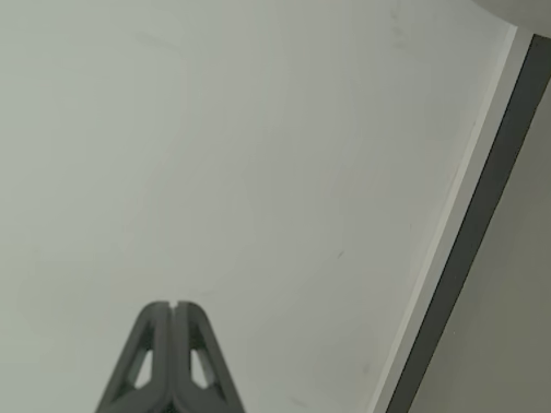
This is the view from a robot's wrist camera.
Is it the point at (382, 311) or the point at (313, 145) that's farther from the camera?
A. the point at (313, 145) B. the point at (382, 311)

B. the point at (382, 311)

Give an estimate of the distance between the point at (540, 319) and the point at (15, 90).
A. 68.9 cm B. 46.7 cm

A. 68.9 cm

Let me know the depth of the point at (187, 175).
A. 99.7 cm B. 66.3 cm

B. 66.3 cm

